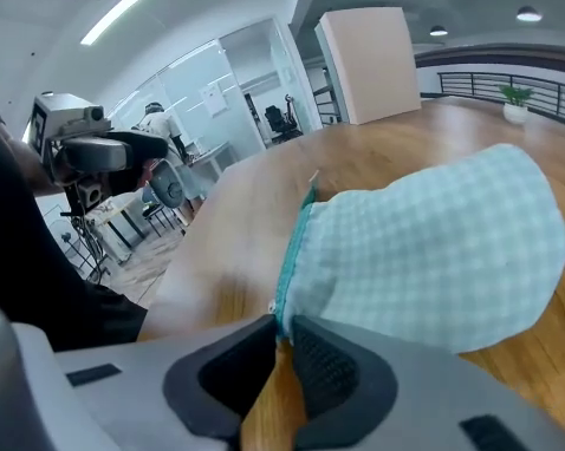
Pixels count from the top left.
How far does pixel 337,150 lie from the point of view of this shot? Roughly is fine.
Relative to the camera, pixel 337,150 sits at a depth of 1 foot.
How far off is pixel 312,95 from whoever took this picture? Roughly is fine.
The distance from the camera to pixel 312,95 is 8 feet.
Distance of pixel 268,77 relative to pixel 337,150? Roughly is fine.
The vector from pixel 337,150 to pixel 268,77 has a length of 16 feet.
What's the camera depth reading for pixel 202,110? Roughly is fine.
From the viewpoint of this photo, pixel 202,110 is 8 feet away.
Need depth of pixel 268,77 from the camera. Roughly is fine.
Pixel 268,77 has a depth from the camera of 12 feet.
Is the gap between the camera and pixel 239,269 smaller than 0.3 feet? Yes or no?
no
